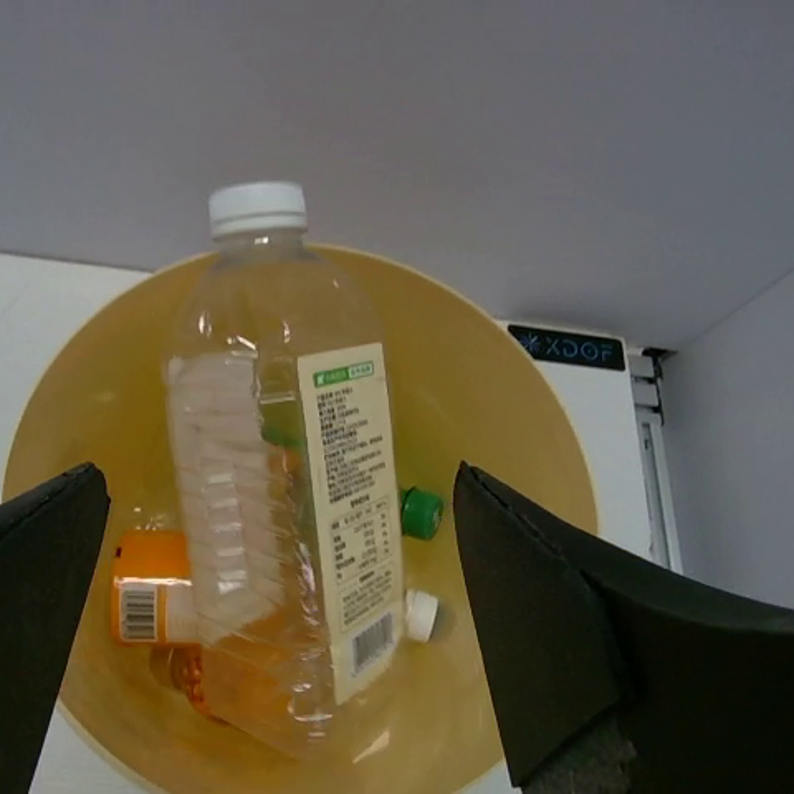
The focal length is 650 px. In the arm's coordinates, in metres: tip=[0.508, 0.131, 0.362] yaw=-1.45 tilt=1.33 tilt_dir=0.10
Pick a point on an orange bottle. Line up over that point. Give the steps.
Orange bottle: pixel (149, 604)
Where the gripper would land: (258, 579)
Error right in the image ≈ -0.050 m
Error up in the image ≈ -0.004 m
Image right, in the arm's axes = (cos(yaw), sin(yaw)) = (cos(-1.45), sin(-1.45)) = (0.121, -0.993)
Image up, in the arm's axes = (-sin(yaw), cos(yaw)) = (0.993, 0.121)
Move = error right · image right + error up · image up = -0.050 · (0.121, -0.993) + (-0.004) · (0.993, 0.121) = (-0.010, 0.049) m
Goal = tip + move = (0.508, 0.131) + (-0.010, 0.049) = (0.498, 0.180) m
Length of the move = √((-0.010)² + 0.049²) = 0.050 m
Lined up already (within 0.02 m)? 0.050 ≥ 0.02, so no
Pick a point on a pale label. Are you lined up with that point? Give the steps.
Pale label: pixel (248, 430)
Where the gripper would land: (258, 579)
Error right in the image ≈ -0.007 m
Error up in the image ≈ 0.053 m
Image right, in the arm's axes = (cos(yaw), sin(yaw)) = (cos(-1.45), sin(-1.45)) = (0.121, -0.993)
Image up, in the arm's axes = (-sin(yaw), cos(yaw)) = (0.993, 0.121)
Move = error right · image right + error up · image up = -0.007 · (0.121, -0.993) + 0.053 · (0.993, 0.121) = (0.052, 0.013) m
Goal = tip + move = (0.508, 0.131) + (0.052, 0.013) = (0.560, 0.144) m
Length of the move = √(0.052² + 0.013²) = 0.054 m
Lined up (within 0.02 m)? 0.054 ≥ 0.02, so no
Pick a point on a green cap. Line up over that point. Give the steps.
Green cap: pixel (422, 510)
Where the gripper would land: (258, 579)
Error right in the image ≈ 0.102 m
Error up in the image ≈ 0.063 m
Image right, in the arm's axes = (cos(yaw), sin(yaw)) = (cos(-1.45), sin(-1.45)) = (0.121, -0.993)
Image up, in the arm's axes = (-sin(yaw), cos(yaw)) = (0.993, 0.121)
Move = error right · image right + error up · image up = 0.102 · (0.121, -0.993) + 0.063 · (0.993, 0.121) = (0.075, -0.094) m
Goal = tip + move = (0.508, 0.131) + (0.075, -0.094) = (0.583, 0.037) m
Length of the move = √(0.075² + (-0.094)²) = 0.120 m
Lined up already (within 0.02 m)? 0.120 ≥ 0.02, so no
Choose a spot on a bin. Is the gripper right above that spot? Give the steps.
Bin: pixel (523, 430)
Where the gripper would land: (258, 579)
Error right in the image ≈ 0.119 m
Error up in the image ≈ 0.069 m
Image right, in the arm's axes = (cos(yaw), sin(yaw)) = (cos(-1.45), sin(-1.45)) = (0.121, -0.993)
Image up, in the arm's axes = (-sin(yaw), cos(yaw)) = (0.993, 0.121)
Move = error right · image right + error up · image up = 0.119 · (0.121, -0.993) + 0.069 · (0.993, 0.121) = (0.083, -0.110) m
Goal = tip + move = (0.508, 0.131) + (0.083, -0.110) = (0.591, 0.021) m
Length of the move = √(0.083² + (-0.110)²) = 0.138 m
Lined up (within 0.02 m)? 0.138 ≥ 0.02, so no
